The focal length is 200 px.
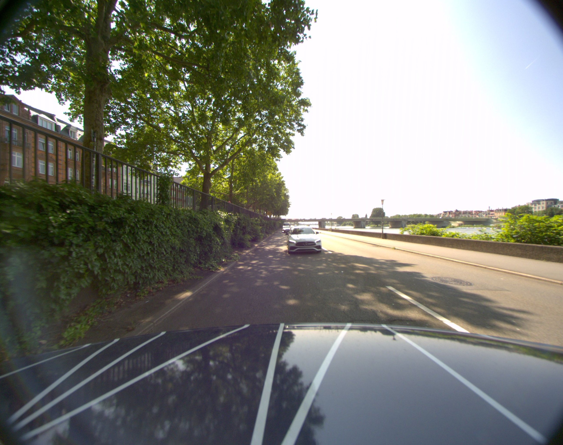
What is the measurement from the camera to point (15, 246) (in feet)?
6.80

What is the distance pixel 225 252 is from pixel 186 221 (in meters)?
3.70

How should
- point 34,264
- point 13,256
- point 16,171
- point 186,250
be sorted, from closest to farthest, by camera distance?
point 13,256 < point 34,264 < point 16,171 < point 186,250

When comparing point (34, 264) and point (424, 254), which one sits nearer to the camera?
point (34, 264)

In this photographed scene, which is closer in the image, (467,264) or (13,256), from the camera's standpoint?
(13,256)

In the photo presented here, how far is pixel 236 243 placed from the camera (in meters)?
12.3

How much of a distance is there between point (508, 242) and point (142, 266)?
14726 millimetres

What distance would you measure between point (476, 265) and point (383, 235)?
484 inches

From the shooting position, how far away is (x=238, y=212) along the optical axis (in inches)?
602

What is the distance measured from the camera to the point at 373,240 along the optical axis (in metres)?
19.1

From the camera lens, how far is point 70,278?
8.83 ft

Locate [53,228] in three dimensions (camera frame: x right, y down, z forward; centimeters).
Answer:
(-282, 5, 243)

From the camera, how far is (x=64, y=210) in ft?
8.70

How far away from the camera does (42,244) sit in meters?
2.26

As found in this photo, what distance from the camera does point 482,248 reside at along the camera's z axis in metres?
9.92

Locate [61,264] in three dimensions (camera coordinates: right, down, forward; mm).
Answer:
(-2813, 509, 2520)

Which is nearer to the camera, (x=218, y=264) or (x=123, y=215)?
(x=123, y=215)

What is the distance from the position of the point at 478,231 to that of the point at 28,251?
16.8 metres

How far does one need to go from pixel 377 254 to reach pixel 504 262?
4.81 meters

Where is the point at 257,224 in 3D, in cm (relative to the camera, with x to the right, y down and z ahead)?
(-241, 2, 1930)

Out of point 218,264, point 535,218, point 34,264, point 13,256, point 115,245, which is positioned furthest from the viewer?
point 535,218

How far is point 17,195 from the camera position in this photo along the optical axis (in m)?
2.48

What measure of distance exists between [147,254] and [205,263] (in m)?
3.18
